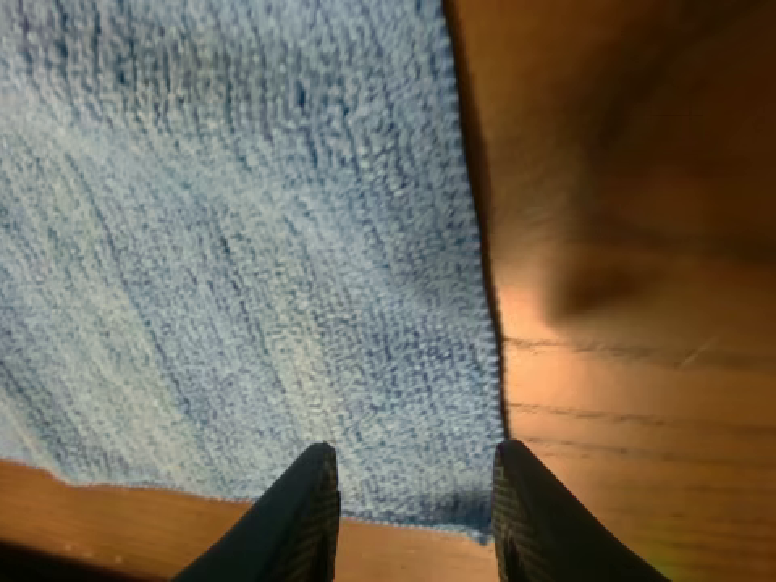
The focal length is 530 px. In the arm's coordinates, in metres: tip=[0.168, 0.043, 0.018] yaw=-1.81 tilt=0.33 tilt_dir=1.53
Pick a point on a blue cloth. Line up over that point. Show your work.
Blue cloth: at (193, 290)
Going straight down, the gripper lands at: (454, 375)
Error right in the image ≈ -0.072 m
Error up in the image ≈ 0.010 m
Image right, in the arm's axes = (cos(yaw), sin(yaw)) = (cos(-1.81), sin(-1.81)) = (-0.237, -0.972)
Image up, in the arm's axes = (-sin(yaw), cos(yaw)) = (0.972, -0.237)
Move = error right * image right + error up * image up = -0.072 * (-0.237, -0.972) + 0.010 * (0.972, -0.237) = (0.027, 0.068) m
Goal = tip + move = (0.168, 0.043) + (0.027, 0.068) = (0.195, 0.111) m
Distance to move = sqrt(0.027^2 + 0.068^2) = 0.073 m
Lined up before the move (within 0.02 m)? 0.073 >= 0.02, so no
